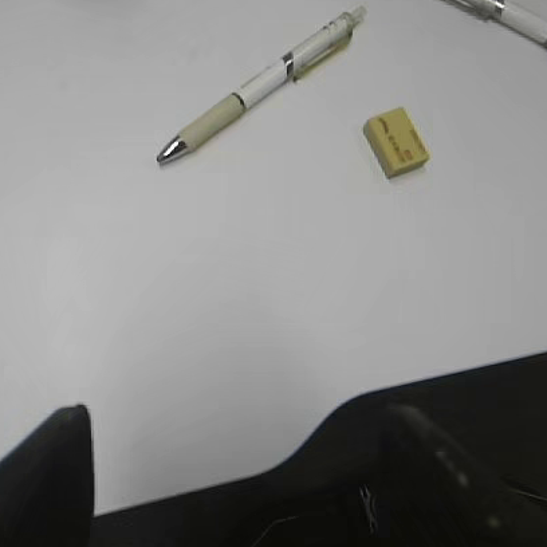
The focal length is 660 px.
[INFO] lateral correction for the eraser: right
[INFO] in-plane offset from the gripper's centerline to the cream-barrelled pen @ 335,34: right 0.059 metres; up 0.069 metres
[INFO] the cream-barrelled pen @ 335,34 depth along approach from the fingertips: 0.285 metres
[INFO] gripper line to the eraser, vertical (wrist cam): up 0.018 metres
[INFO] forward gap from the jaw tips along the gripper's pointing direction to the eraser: 0.245 metres
